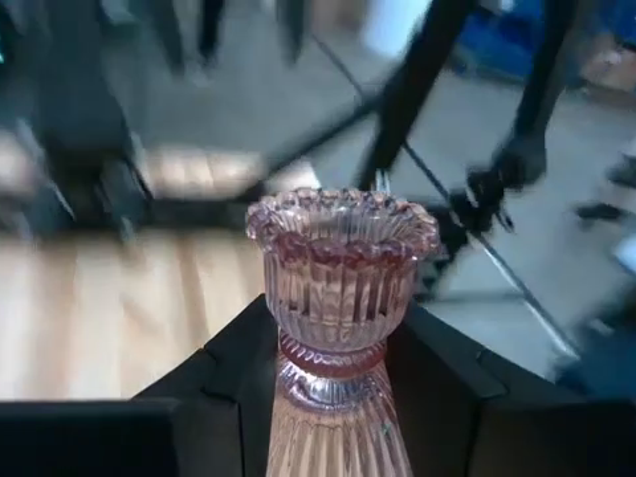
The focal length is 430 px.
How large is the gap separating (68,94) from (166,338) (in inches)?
11.31

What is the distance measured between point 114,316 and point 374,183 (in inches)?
14.57

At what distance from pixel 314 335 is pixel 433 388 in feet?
0.08

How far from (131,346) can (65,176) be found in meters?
0.21

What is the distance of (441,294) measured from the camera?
190.5 cm

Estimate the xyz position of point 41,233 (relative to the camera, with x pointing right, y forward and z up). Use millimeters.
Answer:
(-362, 538, 6)

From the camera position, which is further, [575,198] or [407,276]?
[575,198]

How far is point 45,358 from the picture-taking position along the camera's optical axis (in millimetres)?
421

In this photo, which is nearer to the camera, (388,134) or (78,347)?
(78,347)

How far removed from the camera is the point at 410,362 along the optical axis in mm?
85

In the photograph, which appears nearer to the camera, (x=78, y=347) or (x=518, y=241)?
(x=78, y=347)

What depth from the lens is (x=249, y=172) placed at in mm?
837

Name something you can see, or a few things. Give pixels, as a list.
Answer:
- pink glass holder [339, 286]

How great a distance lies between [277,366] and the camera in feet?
0.30

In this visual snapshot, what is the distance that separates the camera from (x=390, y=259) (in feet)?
0.26

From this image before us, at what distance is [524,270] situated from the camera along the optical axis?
2201 mm

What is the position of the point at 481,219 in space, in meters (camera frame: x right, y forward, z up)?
(0.266, 0.716, 0.031)

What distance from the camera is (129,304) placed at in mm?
506
